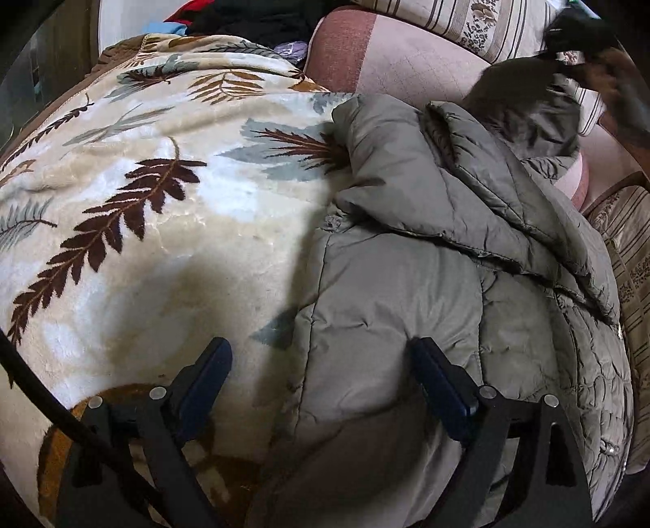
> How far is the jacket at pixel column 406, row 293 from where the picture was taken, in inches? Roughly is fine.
The depth is 4 in.
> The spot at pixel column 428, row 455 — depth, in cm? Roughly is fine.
It's 7 cm away.
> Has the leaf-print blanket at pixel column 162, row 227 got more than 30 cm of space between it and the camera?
no
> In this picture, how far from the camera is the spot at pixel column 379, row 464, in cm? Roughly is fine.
It's 7 cm away.
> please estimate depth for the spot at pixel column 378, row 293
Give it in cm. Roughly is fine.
Approximately 11 cm.
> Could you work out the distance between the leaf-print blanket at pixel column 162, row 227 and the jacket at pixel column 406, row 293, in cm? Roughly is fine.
Around 14 cm, point to point.
